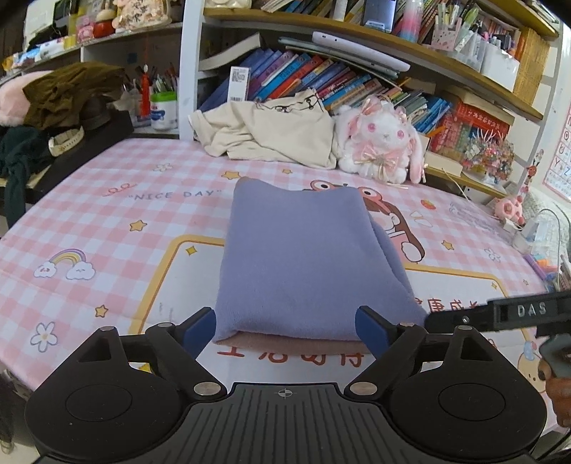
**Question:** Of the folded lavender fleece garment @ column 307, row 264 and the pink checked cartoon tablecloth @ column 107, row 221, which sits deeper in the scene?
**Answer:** That's the pink checked cartoon tablecloth.

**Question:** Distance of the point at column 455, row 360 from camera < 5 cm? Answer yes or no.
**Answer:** no

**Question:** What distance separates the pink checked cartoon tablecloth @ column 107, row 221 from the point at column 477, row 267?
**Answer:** About 58.7 cm, straight-line.

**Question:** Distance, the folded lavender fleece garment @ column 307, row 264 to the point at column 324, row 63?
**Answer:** roughly 54.1 cm

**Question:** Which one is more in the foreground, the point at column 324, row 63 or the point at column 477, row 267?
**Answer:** Closer: the point at column 477, row 267

